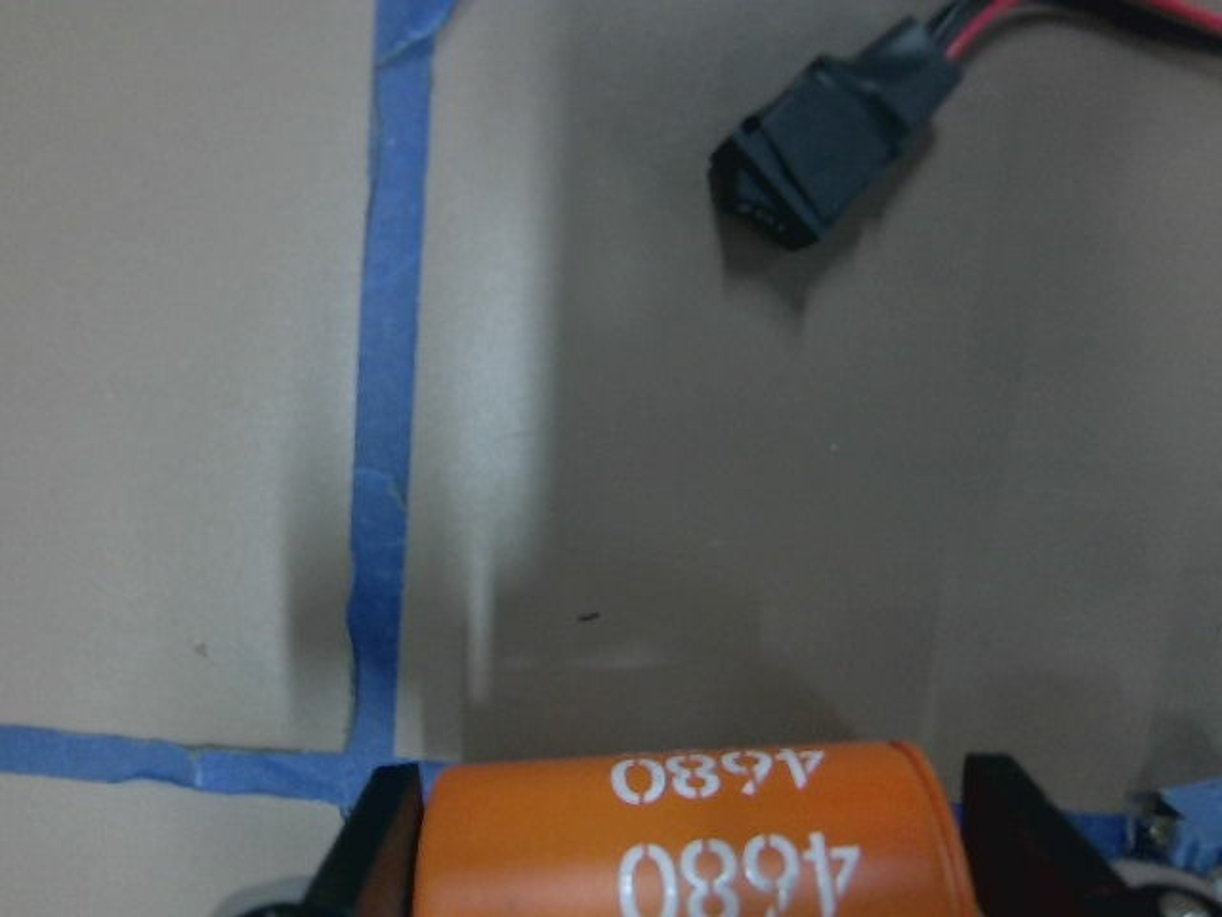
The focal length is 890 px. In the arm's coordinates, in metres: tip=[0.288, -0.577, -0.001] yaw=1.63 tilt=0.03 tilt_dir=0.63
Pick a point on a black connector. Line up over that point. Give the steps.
Black connector: pixel (823, 144)
Spot straight below the gripper: (681, 762)
Offset right in the image ≈ 0.021 m
Offset up in the image ≈ 0.108 m
Image right, in the arm's axes = (cos(yaw), sin(yaw)) = (cos(1.63), sin(1.63)) = (-0.059, 0.998)
Image up, in the arm's axes = (-sin(yaw), cos(yaw)) = (-0.998, -0.059)
Move = offset right × image right + offset up × image up = 0.021 × (-0.059, 0.998) + 0.108 × (-0.998, -0.059) = (-0.109, 0.015) m
New position = tip + move = (0.288, -0.577) + (-0.109, 0.015) = (0.179, -0.562) m
Length of the move = √((-0.109)² + 0.015²) = 0.110 m
Lined up already (within 0.02 m)? 0.110 ≥ 0.02, so no
